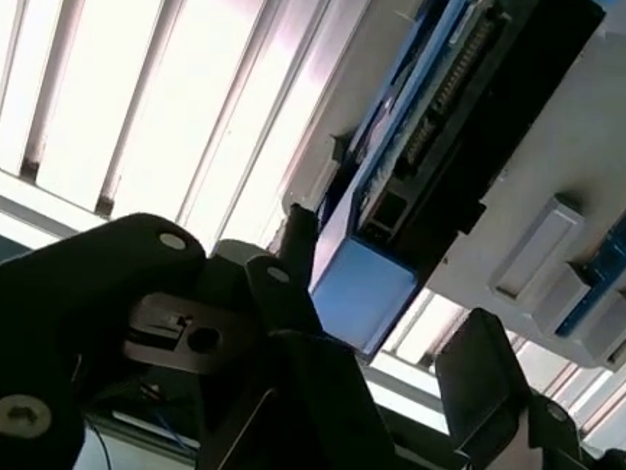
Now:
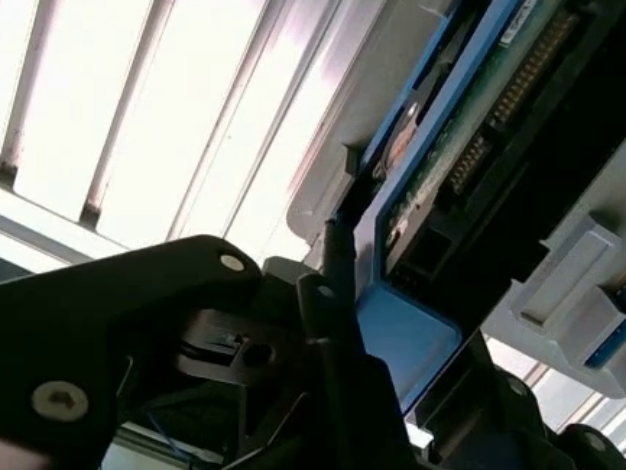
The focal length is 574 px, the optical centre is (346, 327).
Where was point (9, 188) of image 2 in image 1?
[32, 182]
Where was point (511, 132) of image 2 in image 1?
[448, 113]
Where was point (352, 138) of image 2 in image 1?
[338, 130]
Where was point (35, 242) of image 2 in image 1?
[55, 230]
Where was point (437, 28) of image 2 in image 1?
[410, 31]
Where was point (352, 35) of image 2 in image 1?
[336, 39]
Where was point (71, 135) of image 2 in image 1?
[88, 132]
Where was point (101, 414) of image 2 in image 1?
on the gripper
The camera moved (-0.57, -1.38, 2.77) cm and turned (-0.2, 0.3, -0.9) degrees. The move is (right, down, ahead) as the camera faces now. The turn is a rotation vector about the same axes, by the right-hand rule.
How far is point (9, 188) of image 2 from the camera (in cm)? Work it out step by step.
In image 1: (32, 182)
Lens distortion: small
Without the rotation = (32, 182) rotated by (0.2, -0.3, 0.9) degrees = (30, 174)
Parallax in x = 30 - 9 = 21 px
Pixels from centre = 30 - 346 = -316 px
Depth = (focal length * move right - pixels from centre * move ahead) / parallax = (574 * (-0.57) - (-316) * 2.77) / 21 = (-327.18 - (-875.32)) / 21 = 548.14 / 21 = 26.1 cm
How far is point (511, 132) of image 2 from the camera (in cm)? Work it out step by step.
In image 1: (448, 113)
Lens distortion: small
Without the rotation = (448, 113) rotated by (0.2, -0.3, 0.9) degrees = (448, 113)
Parallax in x = 448 - 511 = -63 px
Pixels from centre = 448 - 346 = 102 px
Depth = (focal length * move right - pixels from centre * move ahead) / parallax = (574 * (-0.57) - 102 * 2.77) / (-63) = (-327.18 - 282.54) / (-63) = -609.72 / (-63) = 9.7 cm
